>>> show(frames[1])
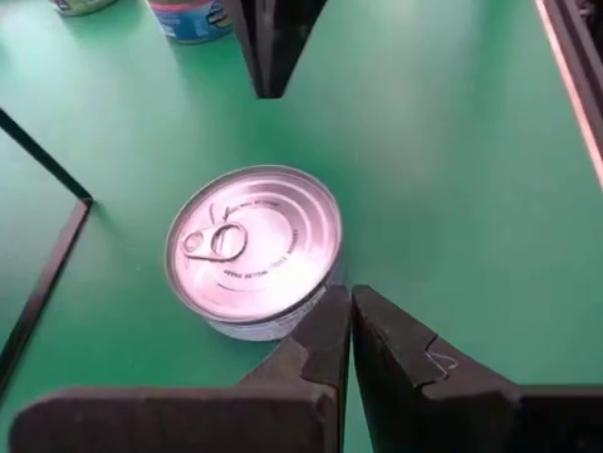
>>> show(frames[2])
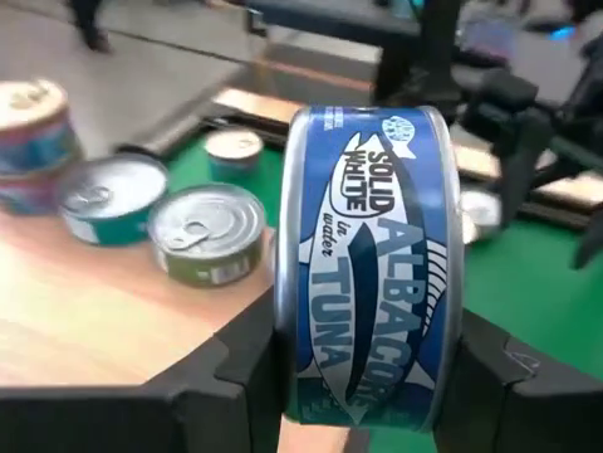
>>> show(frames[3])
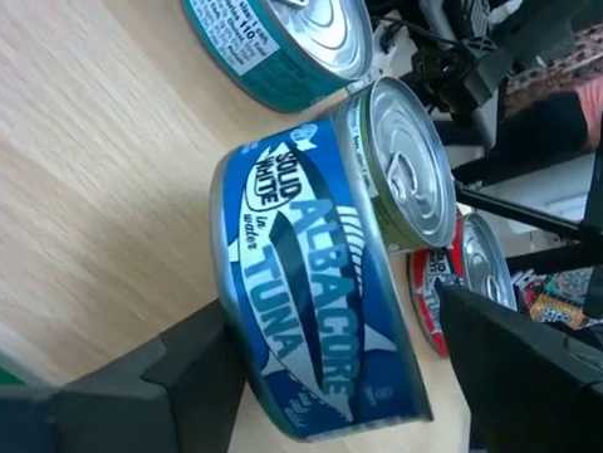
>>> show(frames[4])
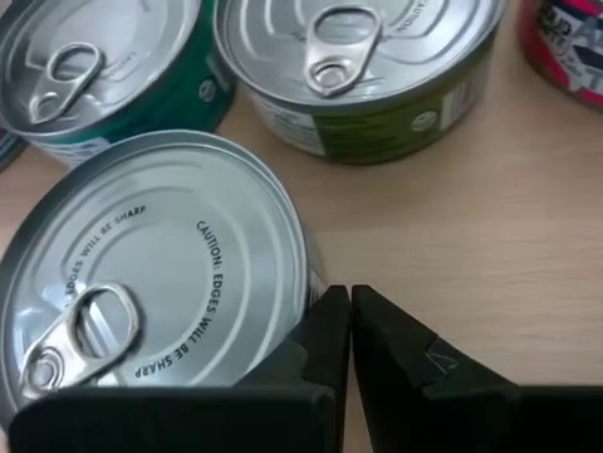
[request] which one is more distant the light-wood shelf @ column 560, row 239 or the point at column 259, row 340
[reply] The light-wood shelf @ column 560, row 239 lies farther out.
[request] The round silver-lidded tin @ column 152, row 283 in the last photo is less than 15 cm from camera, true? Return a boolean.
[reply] true
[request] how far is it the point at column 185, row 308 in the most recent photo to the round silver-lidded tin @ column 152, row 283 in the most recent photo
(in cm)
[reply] I get 1.1 cm.
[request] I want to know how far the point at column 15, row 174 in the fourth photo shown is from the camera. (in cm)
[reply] The point at column 15, row 174 in the fourth photo shown sits about 16.6 cm away.
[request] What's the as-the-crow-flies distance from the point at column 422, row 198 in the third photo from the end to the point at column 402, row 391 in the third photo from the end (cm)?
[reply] ~3.7 cm
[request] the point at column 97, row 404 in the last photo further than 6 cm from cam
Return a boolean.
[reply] false
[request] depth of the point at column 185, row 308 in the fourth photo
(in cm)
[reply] The camera is 9.4 cm from the point at column 185, row 308 in the fourth photo.
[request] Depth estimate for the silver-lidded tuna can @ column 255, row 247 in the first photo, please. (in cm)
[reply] About 19.0 cm from the camera.
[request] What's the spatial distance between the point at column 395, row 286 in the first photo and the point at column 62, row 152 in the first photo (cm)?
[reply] Around 26.1 cm, point to point.
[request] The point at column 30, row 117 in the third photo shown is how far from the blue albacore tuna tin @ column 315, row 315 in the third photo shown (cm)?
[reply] 8.1 cm
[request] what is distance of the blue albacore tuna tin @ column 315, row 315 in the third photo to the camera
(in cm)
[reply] Around 7.5 cm.
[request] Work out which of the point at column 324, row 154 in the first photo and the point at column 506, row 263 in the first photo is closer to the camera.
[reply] That would be the point at column 506, row 263 in the first photo.
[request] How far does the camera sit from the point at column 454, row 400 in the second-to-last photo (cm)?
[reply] I'd say 23.1 cm.
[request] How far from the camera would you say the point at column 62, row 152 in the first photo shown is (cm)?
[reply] 30.4 cm from the camera.
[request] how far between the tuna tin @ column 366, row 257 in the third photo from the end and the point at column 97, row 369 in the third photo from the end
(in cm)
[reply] Estimated: 23.8 cm.
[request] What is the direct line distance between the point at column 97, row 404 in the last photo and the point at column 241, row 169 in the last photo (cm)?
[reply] Around 7.5 cm, point to point.
